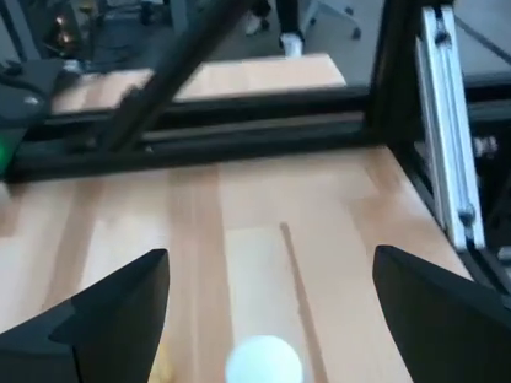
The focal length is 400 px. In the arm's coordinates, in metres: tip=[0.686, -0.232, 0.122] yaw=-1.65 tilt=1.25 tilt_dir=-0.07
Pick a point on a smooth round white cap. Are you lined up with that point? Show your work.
Smooth round white cap: at (262, 365)
Where the gripper would land if it went straight down: (267, 358)
Error right in the image ≈ -0.002 m
Error up in the image ≈ -0.002 m
Image right, in the arm's axes = (cos(yaw), sin(yaw)) = (cos(-1.65), sin(-1.65)) = (-0.079, -0.997)
Image up, in the arm's axes = (-sin(yaw), cos(yaw)) = (0.997, -0.079)
Move = error right × image right + error up × image up = -0.002 × (-0.079, -0.997) + (-0.002) × (0.997, -0.079) = (-0.002, 0.002) m
New position = tip + move = (0.686, -0.232) + (-0.002, 0.002) = (0.684, -0.230) m
Distance to move = √((-0.002)² + 0.002²) = 0.003 m
Lined up (within 0.02 m)? 0.003 < 0.02, so yes
